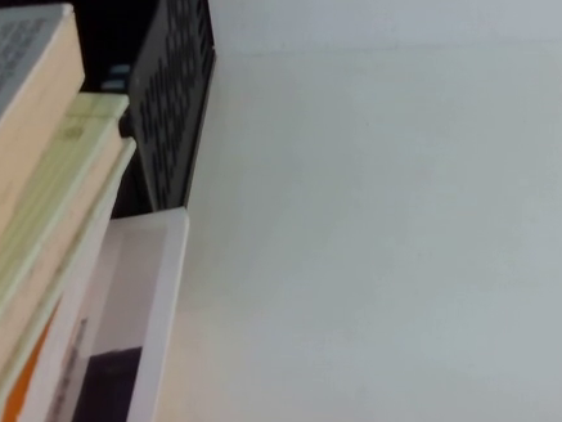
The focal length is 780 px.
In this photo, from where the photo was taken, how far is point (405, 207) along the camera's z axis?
417 mm

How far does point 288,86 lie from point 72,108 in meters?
0.279

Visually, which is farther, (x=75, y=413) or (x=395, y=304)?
(x=395, y=304)

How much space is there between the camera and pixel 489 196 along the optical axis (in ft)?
1.379

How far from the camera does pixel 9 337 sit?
0.661 ft

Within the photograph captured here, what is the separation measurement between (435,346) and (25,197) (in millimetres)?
187

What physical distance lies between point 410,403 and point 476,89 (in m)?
0.268

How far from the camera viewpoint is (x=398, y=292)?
36.5 cm

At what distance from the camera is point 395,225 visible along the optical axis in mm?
406

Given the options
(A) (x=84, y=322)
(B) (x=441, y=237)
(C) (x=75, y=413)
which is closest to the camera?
(C) (x=75, y=413)

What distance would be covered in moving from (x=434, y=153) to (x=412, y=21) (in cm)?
14.8

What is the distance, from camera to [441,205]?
417 millimetres

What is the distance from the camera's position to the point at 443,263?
379mm

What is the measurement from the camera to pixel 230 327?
1.165 feet

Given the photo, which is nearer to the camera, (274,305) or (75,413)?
(75,413)

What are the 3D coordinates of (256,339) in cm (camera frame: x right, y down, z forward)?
(-1.1, 5.7, 34.8)

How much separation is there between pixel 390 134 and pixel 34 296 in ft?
1.001

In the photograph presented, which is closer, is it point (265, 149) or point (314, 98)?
point (265, 149)

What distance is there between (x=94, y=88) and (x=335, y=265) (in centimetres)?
24.9

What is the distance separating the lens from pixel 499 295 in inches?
14.09

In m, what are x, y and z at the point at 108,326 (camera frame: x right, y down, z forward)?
(-0.065, 0.043, 0.296)

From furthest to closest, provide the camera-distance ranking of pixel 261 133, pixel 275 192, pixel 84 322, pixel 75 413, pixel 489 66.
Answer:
1. pixel 489 66
2. pixel 261 133
3. pixel 275 192
4. pixel 84 322
5. pixel 75 413

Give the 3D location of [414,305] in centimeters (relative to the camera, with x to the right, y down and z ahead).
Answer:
(6.2, 4.4, 35.7)
